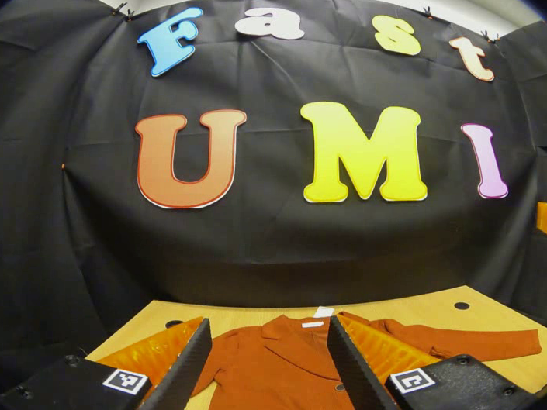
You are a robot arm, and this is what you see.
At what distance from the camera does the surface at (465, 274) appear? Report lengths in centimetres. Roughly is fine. 63
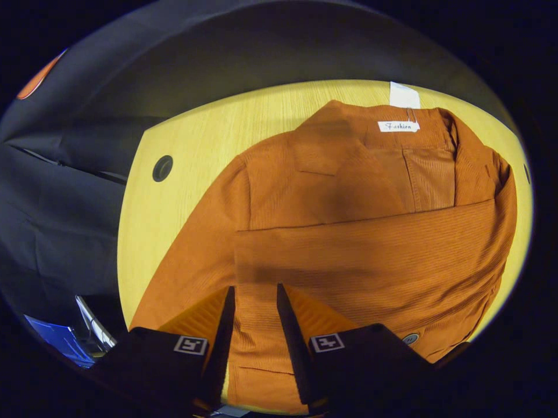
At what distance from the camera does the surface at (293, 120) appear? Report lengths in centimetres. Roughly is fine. 23
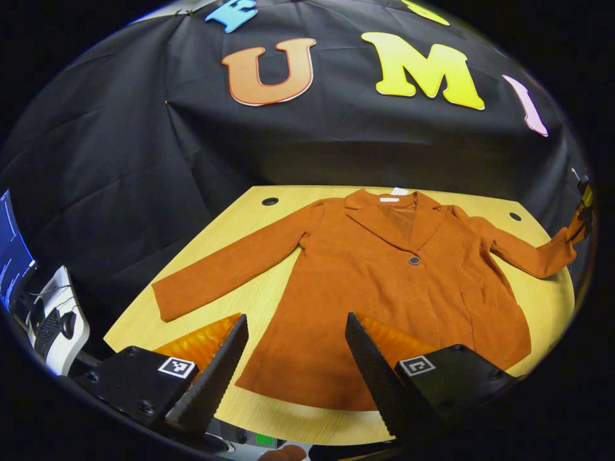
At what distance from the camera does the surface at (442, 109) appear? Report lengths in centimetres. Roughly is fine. 38
